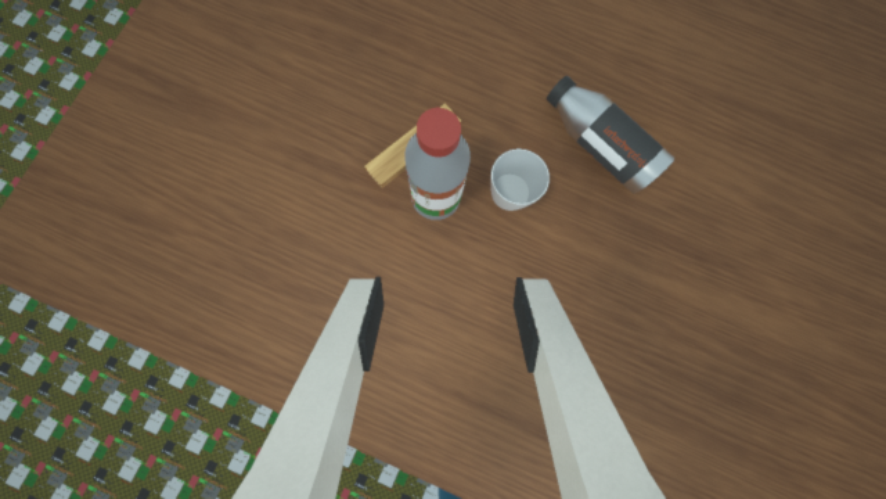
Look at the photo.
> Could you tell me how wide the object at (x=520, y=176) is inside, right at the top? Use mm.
52
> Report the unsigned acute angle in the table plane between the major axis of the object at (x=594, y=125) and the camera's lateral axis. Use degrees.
46
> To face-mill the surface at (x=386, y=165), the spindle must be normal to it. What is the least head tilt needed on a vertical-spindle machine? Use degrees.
0
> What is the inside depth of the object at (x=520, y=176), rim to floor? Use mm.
44
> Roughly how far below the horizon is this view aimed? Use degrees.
80
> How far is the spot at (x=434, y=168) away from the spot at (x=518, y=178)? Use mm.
153
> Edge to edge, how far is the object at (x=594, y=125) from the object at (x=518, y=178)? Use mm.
58
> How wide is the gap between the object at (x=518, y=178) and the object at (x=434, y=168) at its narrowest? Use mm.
26
